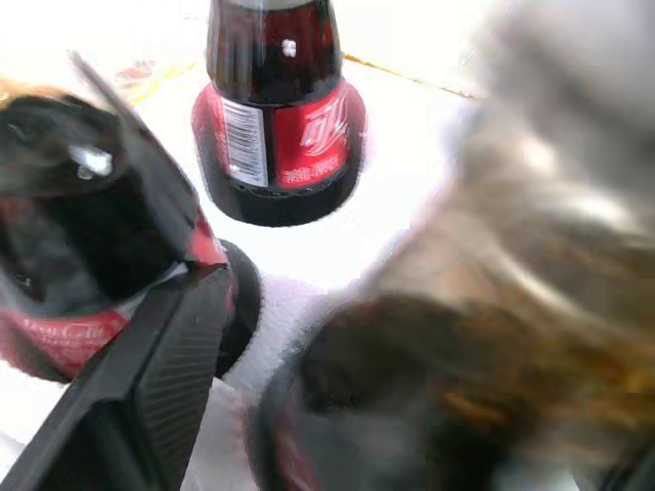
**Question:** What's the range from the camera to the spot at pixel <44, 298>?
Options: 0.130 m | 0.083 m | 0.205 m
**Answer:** 0.083 m

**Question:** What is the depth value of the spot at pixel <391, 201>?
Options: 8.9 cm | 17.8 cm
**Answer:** 17.8 cm

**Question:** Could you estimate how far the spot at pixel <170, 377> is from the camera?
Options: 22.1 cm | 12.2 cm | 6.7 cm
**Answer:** 6.7 cm

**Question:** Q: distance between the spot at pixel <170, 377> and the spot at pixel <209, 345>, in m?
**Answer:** 0.019 m

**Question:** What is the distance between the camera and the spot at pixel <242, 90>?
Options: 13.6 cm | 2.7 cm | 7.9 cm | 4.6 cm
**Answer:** 13.6 cm

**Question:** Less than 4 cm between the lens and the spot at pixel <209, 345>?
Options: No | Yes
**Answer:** No

